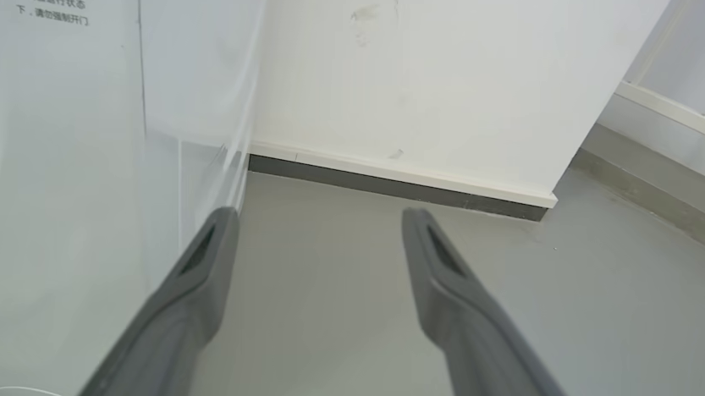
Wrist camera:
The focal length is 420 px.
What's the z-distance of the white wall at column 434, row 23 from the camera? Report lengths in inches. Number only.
30.2
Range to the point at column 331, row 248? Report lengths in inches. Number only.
31.1
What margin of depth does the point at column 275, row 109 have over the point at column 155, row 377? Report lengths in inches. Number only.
31.3
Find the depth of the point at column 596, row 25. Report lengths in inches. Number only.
30.4
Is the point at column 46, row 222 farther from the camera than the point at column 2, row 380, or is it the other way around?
point at column 2, row 380
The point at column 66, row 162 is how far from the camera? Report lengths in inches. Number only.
8.0
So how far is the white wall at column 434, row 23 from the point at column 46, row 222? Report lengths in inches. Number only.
28.0
